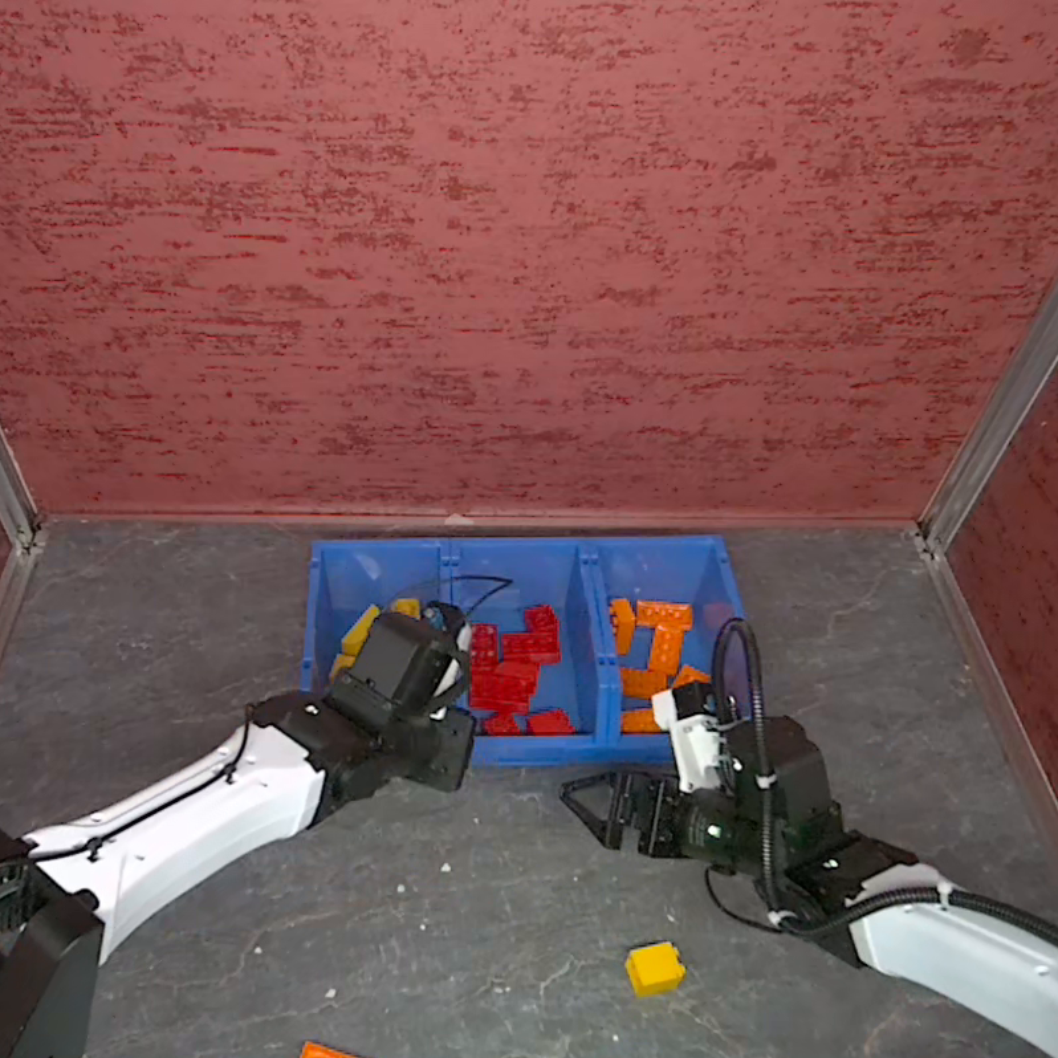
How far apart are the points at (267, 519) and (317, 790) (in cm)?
72.6
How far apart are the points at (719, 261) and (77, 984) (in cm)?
87.4
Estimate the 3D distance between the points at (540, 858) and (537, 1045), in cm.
17.6
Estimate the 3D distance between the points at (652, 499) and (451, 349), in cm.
35.1
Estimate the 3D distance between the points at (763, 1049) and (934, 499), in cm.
75.2
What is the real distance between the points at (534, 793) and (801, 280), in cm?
60.0
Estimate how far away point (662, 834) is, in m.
0.777
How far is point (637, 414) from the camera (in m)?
1.133
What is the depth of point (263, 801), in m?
0.567
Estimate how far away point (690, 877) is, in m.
0.945
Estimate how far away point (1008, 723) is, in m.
1.113
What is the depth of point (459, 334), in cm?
104.6
